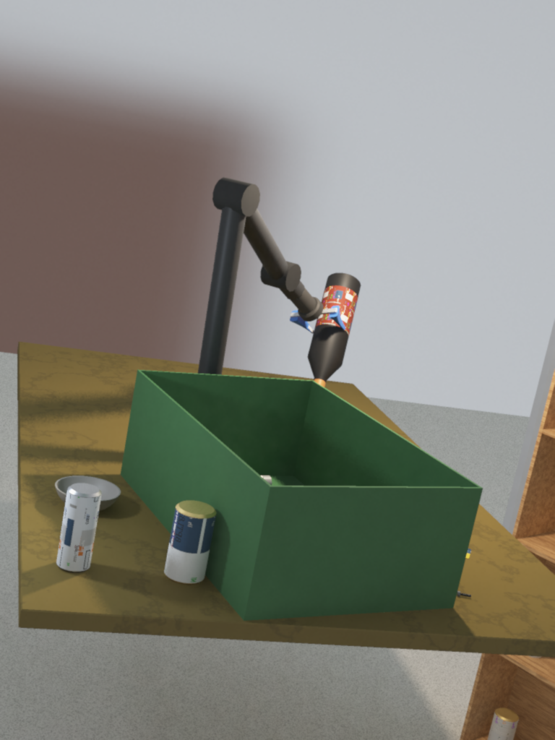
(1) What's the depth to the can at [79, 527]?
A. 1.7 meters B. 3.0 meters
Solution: A.
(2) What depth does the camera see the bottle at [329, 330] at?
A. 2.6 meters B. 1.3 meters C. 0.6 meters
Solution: A.
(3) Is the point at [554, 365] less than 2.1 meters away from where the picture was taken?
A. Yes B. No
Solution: B.
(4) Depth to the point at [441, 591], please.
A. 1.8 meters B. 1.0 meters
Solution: A.
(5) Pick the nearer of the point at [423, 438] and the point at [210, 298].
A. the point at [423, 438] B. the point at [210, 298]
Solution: B.
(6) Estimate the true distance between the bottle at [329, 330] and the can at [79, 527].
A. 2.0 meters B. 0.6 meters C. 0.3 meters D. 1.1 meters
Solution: D.
